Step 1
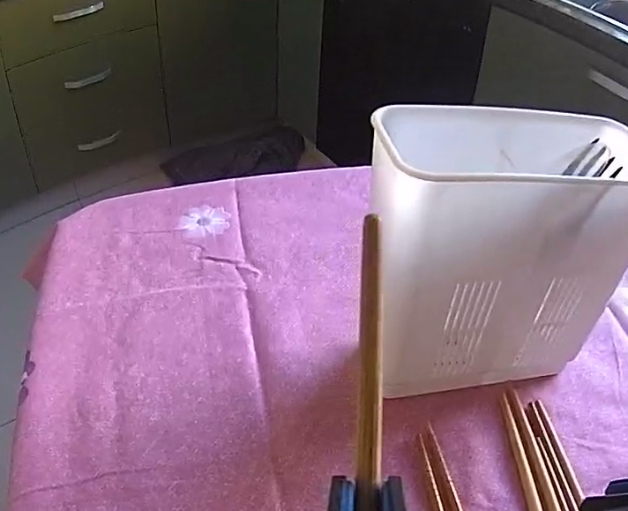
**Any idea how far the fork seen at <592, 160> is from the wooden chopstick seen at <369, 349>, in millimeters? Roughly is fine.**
207 mm

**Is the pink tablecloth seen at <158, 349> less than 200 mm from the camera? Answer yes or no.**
no

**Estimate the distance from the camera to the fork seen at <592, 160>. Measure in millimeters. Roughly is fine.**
268 mm

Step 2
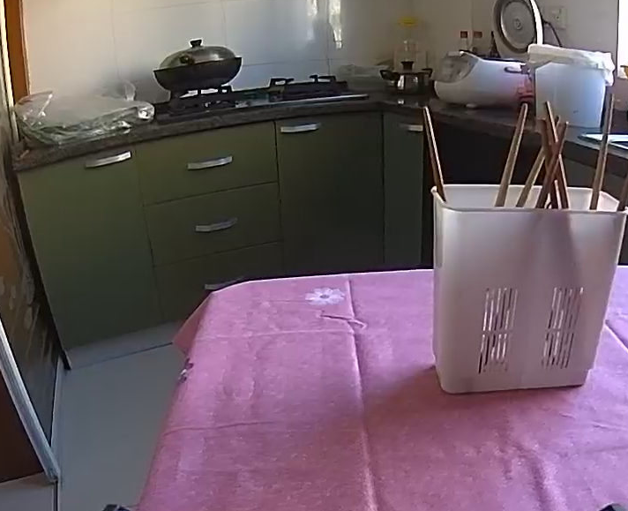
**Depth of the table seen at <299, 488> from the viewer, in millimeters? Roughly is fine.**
332 mm

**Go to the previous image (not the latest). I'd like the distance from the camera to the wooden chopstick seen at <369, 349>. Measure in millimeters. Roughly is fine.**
135 mm

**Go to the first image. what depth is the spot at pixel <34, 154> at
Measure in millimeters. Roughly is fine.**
1532 mm

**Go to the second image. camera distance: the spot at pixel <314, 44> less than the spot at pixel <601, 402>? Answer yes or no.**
no

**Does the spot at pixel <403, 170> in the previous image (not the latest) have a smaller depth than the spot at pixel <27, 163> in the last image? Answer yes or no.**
yes

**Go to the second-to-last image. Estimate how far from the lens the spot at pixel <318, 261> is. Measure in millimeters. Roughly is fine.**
398 mm

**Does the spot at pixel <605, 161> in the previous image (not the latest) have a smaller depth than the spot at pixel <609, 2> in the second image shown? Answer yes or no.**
yes

